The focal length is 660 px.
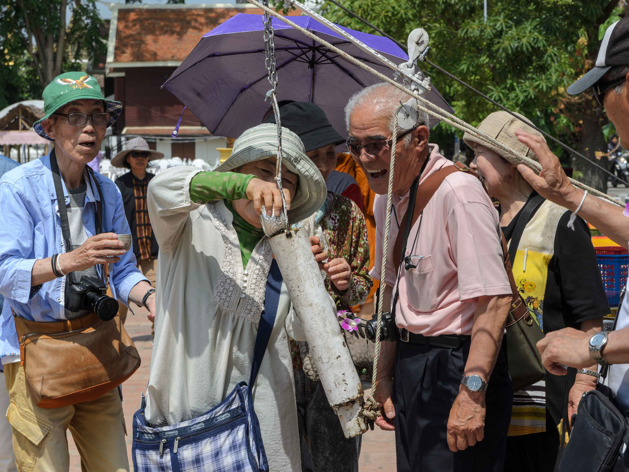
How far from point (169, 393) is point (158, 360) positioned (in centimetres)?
12

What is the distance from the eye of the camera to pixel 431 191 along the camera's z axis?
245 cm

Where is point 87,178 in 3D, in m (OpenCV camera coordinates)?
(-1.01, -0.25, 2.94)

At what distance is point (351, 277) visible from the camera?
9.30ft

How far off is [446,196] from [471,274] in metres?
0.31

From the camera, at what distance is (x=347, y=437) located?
1956mm

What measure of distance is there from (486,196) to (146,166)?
242 inches

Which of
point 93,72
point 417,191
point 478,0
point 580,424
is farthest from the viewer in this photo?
point 93,72

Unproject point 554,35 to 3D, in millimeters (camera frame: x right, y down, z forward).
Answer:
(3047, -2551, 8414)

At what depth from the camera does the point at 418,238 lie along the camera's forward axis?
2.44 metres

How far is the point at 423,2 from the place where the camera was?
9950mm

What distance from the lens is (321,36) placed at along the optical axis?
404 centimetres

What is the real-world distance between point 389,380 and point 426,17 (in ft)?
28.2

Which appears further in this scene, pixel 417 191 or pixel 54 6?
pixel 54 6

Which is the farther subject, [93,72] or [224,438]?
[93,72]

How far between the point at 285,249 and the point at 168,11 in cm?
2855

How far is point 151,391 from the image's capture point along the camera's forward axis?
222 centimetres

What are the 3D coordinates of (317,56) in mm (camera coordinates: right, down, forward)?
(20, -1194, 4399)

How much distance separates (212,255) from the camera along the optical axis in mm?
2280

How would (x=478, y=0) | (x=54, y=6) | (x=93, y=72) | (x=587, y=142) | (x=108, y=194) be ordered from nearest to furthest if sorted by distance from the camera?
(x=108, y=194) → (x=478, y=0) → (x=587, y=142) → (x=54, y=6) → (x=93, y=72)

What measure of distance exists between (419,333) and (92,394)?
1.35 metres

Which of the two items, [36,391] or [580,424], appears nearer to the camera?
[580,424]

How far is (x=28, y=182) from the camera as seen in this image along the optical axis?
8.86ft
